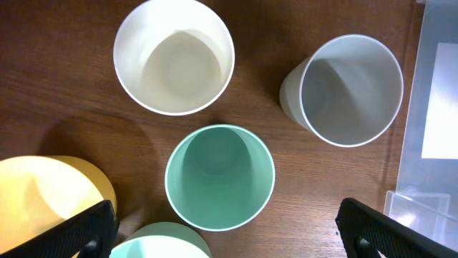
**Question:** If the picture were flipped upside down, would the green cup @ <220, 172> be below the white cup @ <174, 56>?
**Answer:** No

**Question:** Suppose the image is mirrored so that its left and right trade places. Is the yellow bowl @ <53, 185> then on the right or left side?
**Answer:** Right

